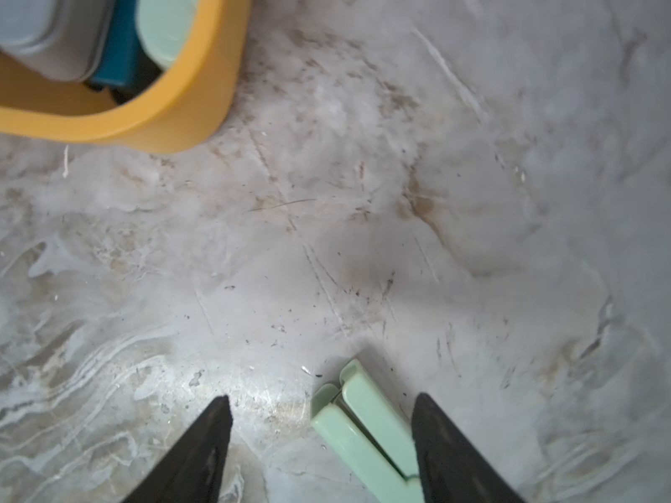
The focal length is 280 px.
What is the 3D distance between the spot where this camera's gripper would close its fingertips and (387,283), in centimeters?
9.2

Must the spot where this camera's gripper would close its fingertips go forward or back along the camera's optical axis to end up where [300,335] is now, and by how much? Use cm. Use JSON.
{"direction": "forward", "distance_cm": 7.7}

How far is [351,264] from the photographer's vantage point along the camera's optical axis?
0.173 meters

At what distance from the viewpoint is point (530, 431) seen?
18.2 centimetres

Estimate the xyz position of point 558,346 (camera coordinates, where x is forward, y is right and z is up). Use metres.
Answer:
(0.181, 0.138, -0.055)

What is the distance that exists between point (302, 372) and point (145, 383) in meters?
0.097

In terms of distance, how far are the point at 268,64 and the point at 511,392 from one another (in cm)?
23.9

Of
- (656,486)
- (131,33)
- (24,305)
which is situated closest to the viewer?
(131,33)

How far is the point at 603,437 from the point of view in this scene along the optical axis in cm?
18.5

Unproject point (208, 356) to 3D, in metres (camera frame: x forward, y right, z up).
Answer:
(0.170, -0.078, -0.060)

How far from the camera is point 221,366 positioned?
17.0 centimetres

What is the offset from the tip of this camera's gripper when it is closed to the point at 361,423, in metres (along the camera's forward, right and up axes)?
(0.059, 0.018, -0.038)

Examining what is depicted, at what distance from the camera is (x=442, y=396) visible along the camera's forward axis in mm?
178

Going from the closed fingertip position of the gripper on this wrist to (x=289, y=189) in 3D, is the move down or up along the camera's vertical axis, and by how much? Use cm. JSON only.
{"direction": "up", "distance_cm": 8.5}

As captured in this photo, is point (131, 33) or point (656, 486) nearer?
point (131, 33)

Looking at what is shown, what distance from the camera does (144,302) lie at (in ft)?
0.547

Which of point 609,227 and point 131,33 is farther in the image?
point 609,227

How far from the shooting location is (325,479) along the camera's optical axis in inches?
6.91

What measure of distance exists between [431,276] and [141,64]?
188mm

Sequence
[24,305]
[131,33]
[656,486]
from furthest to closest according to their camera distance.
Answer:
[656,486]
[24,305]
[131,33]

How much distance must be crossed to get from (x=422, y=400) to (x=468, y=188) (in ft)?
0.420

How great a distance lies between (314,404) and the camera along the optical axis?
0.161m

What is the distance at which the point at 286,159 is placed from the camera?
16.9cm

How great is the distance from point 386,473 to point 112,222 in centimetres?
20.7

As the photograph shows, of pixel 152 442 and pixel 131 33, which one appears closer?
pixel 131 33

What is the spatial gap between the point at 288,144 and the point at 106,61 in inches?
3.63

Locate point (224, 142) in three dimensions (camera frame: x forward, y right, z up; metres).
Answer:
(0.166, -0.067, 0.061)
